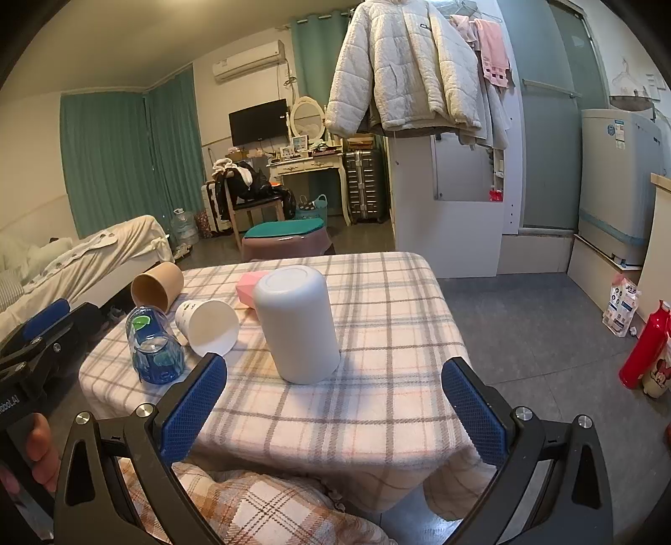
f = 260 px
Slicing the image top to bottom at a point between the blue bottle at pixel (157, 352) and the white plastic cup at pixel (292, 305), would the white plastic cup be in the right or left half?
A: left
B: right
B
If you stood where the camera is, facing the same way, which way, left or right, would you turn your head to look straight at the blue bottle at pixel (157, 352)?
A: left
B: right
A
